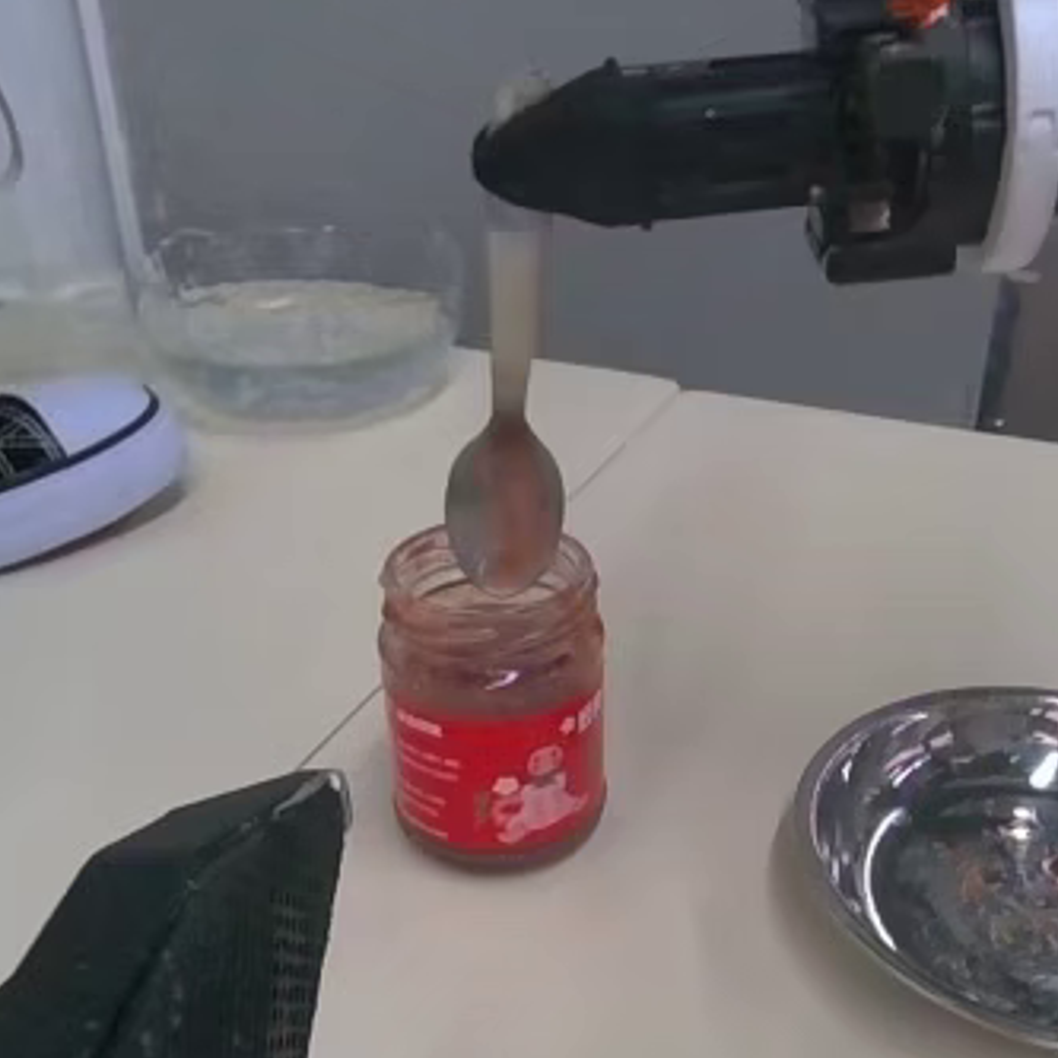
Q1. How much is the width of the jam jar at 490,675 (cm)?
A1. 5.3

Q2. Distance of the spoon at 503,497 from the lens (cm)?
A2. 28.4

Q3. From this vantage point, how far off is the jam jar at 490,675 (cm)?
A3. 29.4

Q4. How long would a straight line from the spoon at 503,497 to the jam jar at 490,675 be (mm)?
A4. 41

